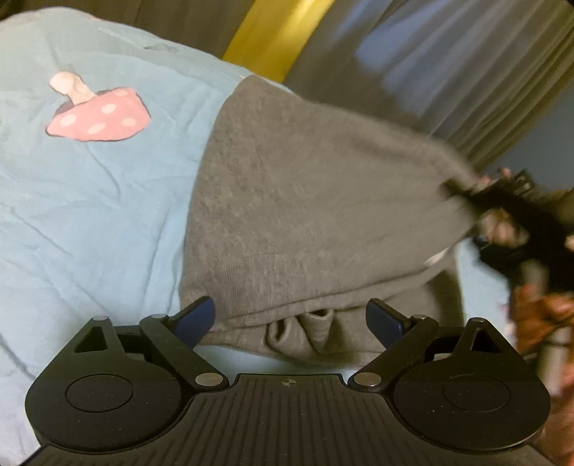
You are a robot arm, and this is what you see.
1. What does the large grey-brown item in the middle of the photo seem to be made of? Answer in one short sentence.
It seems to be made of soft fabric.
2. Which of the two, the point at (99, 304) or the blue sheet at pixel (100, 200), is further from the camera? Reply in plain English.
Between the point at (99, 304) and the blue sheet at pixel (100, 200), the greater distance from the camera belongs to the blue sheet at pixel (100, 200).
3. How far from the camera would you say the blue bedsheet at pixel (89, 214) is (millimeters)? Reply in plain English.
The z-distance from the camera to the blue bedsheet at pixel (89, 214) is 138 millimeters.
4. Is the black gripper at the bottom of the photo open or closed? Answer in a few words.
It is open.
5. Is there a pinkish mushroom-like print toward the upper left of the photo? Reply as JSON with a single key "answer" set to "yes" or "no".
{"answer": "yes"}
